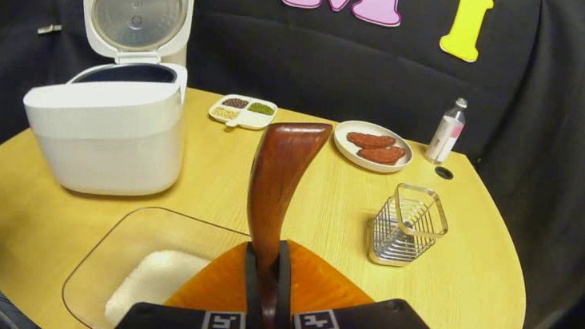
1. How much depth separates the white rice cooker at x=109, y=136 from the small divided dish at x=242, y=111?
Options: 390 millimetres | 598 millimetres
390 millimetres
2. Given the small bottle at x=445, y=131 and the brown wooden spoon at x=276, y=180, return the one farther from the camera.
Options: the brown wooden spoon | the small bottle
the small bottle
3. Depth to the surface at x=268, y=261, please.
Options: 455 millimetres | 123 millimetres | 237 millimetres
123 millimetres
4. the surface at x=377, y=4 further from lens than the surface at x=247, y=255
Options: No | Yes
Yes
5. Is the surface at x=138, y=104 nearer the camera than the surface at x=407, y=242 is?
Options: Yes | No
Yes
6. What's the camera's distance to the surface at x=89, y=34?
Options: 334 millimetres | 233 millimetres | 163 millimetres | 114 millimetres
334 millimetres
